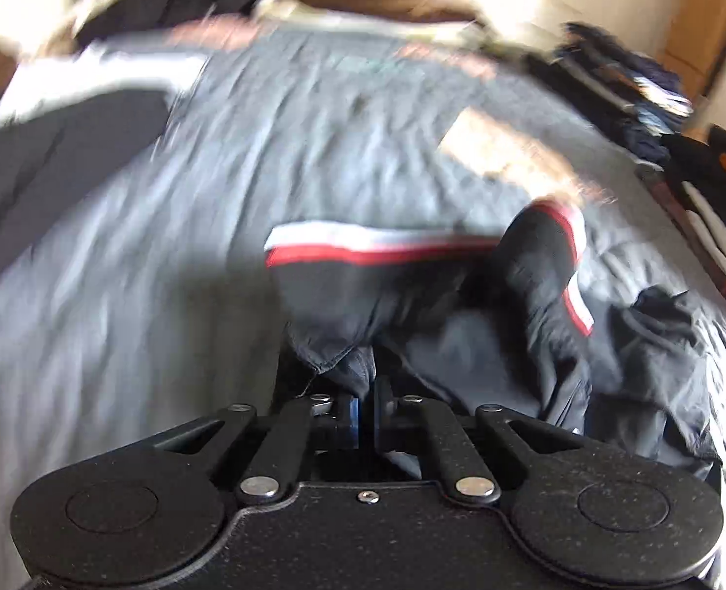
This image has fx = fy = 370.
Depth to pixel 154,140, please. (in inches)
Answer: About 11.3 in
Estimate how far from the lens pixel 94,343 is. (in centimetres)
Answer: About 16.5 cm
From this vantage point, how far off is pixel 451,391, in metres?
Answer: About 0.155 m
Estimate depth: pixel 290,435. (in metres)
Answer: About 0.080 m
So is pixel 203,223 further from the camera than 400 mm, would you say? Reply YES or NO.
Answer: NO
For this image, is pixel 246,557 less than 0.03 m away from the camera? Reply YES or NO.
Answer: NO
